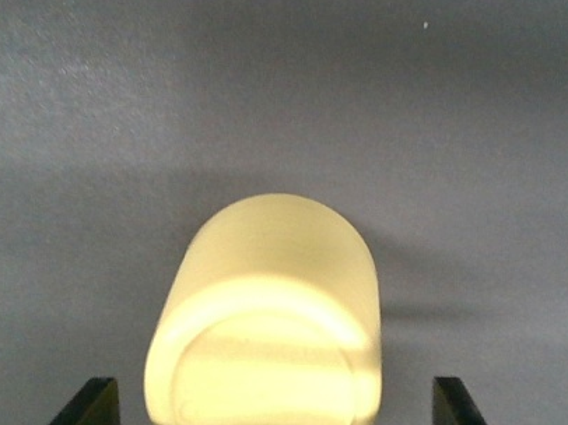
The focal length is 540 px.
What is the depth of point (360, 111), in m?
0.204
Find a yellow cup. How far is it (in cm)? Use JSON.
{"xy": [263, 365], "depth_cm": 12.6}
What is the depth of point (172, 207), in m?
0.209
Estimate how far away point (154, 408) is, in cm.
13.1
